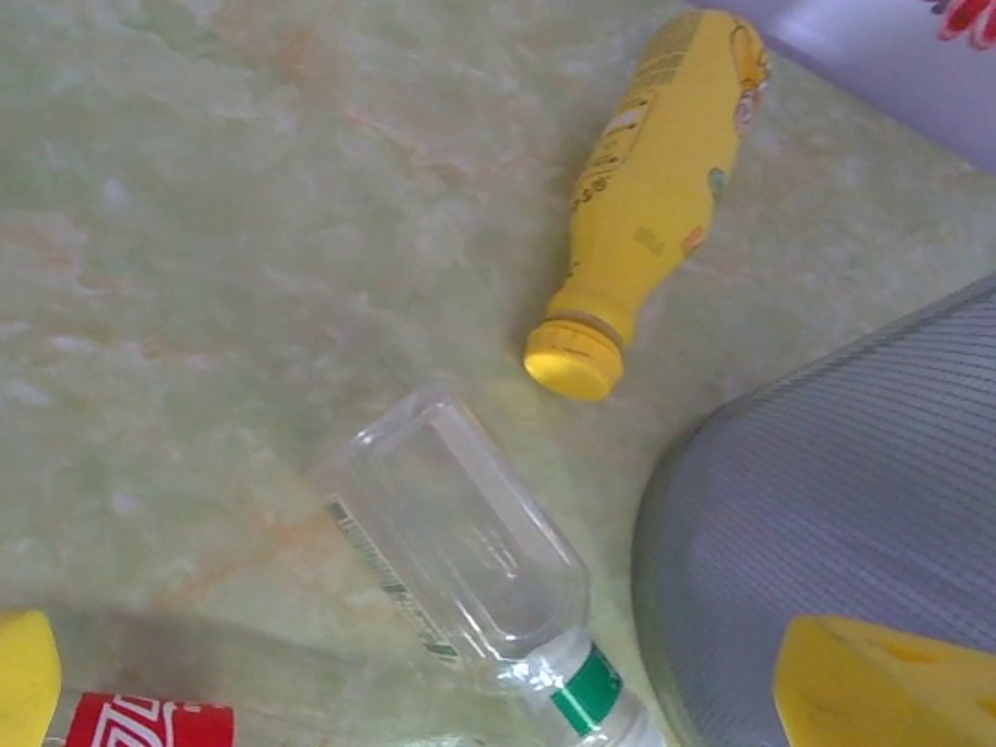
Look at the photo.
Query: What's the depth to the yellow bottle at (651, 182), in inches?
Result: Its depth is about 13.0 inches.
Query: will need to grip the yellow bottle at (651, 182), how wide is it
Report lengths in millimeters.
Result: 65 millimeters wide.
